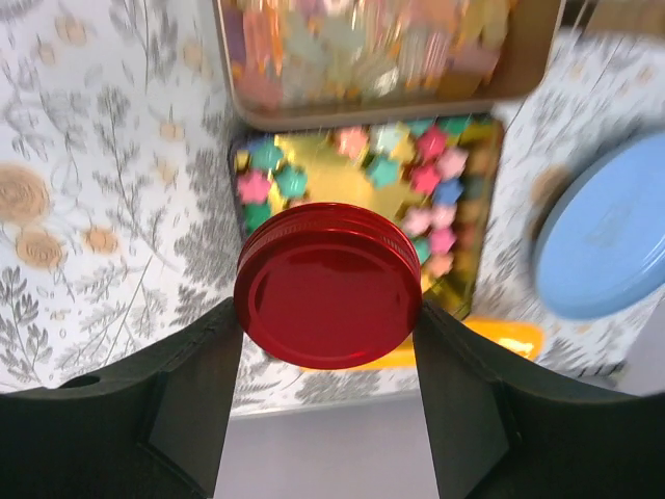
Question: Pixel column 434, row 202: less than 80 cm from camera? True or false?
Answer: true

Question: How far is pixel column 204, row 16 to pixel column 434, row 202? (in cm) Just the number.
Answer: 19.8

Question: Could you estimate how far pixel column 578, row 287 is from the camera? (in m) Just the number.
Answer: 0.420

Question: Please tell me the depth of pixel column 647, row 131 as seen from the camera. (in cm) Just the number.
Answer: 35.2

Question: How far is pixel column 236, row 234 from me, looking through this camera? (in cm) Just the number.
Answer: 30.3

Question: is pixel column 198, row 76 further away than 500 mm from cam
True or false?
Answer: false

